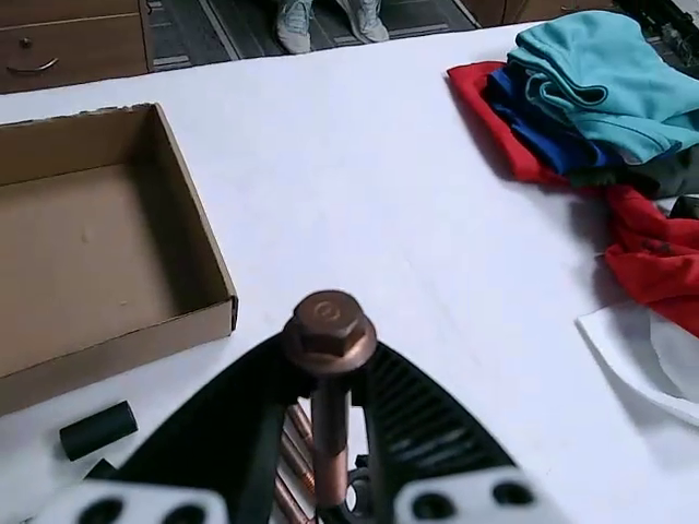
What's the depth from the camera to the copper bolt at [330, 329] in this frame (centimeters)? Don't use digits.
eleven centimetres
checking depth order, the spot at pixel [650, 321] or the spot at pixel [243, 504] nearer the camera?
the spot at pixel [243, 504]
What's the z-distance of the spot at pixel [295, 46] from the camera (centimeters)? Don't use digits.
one hundred forty-three centimetres
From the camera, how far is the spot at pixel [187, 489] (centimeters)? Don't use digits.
eight centimetres
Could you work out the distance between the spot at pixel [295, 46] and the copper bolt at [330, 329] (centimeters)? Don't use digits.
one hundred forty-eight centimetres
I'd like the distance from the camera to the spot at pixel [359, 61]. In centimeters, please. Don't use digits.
forty-eight centimetres
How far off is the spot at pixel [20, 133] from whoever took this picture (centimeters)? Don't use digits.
thirty centimetres
